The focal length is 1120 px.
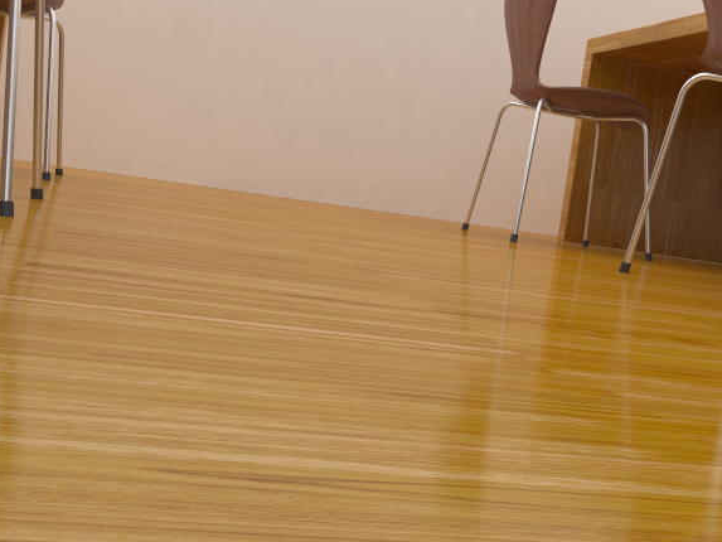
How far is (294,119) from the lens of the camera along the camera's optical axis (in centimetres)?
365

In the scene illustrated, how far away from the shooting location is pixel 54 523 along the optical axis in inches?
11.3

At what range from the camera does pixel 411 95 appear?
3.72m

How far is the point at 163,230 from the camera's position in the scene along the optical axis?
136 cm

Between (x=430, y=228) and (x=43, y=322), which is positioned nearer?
(x=43, y=322)

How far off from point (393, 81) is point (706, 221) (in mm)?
1117

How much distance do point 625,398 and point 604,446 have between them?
5.3 inches

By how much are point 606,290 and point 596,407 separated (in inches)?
35.3

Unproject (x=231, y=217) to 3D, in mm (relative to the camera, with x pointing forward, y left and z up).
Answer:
(1895, 217, 91)

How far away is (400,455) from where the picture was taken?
1.32 feet

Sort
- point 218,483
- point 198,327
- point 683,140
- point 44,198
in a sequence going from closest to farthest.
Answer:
1. point 218,483
2. point 198,327
3. point 44,198
4. point 683,140

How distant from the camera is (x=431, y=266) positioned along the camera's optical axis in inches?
55.2

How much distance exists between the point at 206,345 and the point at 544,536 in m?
0.28

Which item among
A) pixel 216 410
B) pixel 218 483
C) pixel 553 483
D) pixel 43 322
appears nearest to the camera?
pixel 218 483

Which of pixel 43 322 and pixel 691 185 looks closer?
pixel 43 322

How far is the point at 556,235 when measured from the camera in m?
3.87

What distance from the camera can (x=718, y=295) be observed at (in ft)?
5.51

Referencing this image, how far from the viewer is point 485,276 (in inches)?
53.6

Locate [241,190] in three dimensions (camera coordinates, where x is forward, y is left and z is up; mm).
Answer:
(3642, 386, 260)

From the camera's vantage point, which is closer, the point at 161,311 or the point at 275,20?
the point at 161,311

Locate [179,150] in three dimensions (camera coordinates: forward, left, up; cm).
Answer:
(359, 58, 38)

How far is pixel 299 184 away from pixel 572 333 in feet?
9.34

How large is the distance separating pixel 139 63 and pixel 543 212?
144 cm
